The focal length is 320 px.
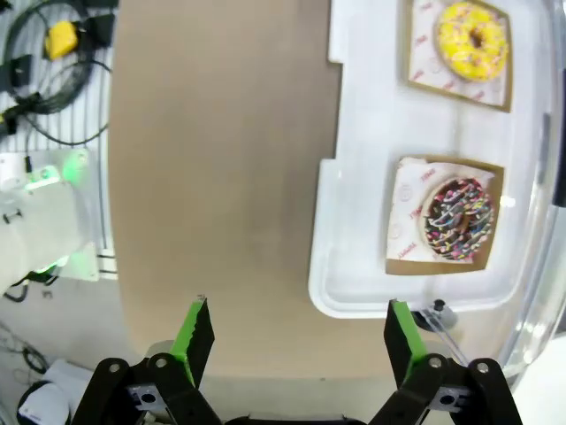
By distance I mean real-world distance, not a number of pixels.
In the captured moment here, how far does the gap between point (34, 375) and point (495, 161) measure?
2.600 meters

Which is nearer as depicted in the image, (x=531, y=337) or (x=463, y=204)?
(x=463, y=204)

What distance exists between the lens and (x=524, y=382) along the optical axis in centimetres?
51.1

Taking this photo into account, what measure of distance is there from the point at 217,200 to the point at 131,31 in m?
0.224

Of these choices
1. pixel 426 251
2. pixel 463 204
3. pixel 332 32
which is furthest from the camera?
pixel 426 251

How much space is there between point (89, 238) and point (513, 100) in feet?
2.252

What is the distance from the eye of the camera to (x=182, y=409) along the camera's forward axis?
7.8cm

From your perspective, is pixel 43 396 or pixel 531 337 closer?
pixel 531 337

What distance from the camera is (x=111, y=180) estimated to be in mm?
335

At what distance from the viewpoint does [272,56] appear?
30.6 cm

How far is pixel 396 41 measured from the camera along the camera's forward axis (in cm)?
29.5

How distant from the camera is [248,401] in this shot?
1470 millimetres

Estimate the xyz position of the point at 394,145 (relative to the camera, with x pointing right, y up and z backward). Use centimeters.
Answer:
(12.0, 8.1, -32.7)

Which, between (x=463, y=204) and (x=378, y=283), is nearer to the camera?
(x=463, y=204)

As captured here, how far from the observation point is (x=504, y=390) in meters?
0.073

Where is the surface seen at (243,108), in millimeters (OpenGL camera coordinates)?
(-42, 117, -321)

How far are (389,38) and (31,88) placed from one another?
0.586 m

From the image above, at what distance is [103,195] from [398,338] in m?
0.513

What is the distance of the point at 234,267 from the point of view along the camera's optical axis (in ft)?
1.209

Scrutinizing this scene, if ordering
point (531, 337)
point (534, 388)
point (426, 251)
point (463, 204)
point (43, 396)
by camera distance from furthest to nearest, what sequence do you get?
point (43, 396) → point (534, 388) → point (531, 337) → point (426, 251) → point (463, 204)

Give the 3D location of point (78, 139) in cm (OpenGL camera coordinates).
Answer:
(-34.9, 13.7, -45.6)

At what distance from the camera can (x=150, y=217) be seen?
34.9cm

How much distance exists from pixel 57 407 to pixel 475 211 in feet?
6.251
